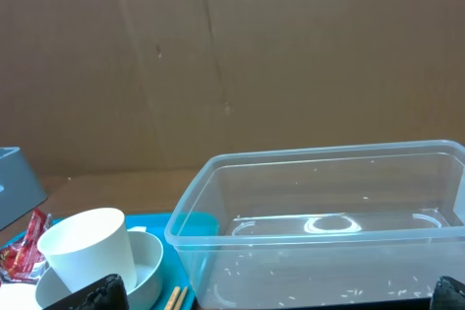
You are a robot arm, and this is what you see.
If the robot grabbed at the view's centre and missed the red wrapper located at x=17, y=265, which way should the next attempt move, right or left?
Left.

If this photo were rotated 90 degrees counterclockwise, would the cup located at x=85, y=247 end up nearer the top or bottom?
Bottom.

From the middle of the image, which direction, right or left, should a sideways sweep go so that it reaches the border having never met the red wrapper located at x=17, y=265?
Right.

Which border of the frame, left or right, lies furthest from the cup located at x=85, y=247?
Right.

